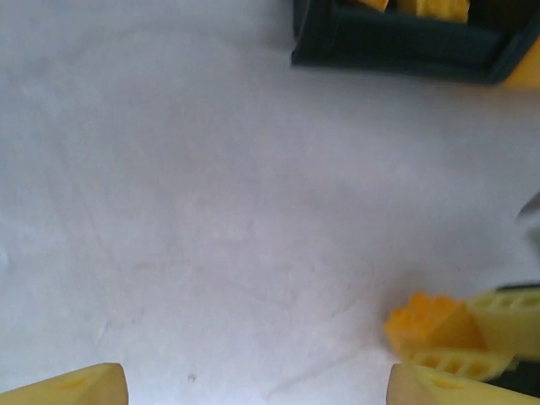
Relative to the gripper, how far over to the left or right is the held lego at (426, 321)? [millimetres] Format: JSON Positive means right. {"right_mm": 89}
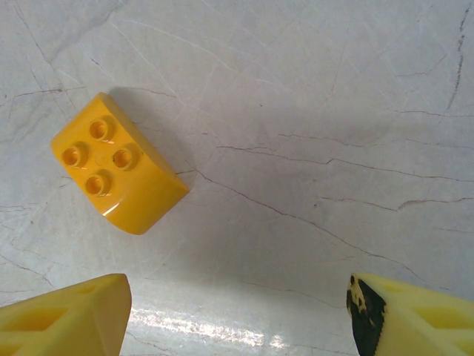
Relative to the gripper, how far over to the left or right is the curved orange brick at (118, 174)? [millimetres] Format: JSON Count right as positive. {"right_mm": -49}
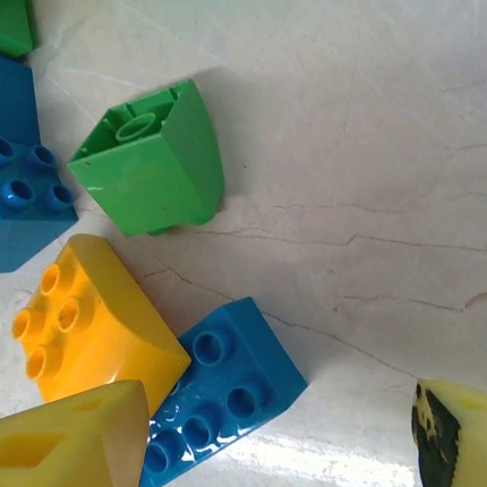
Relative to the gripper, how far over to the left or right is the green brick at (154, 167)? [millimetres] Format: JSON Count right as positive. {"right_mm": -33}
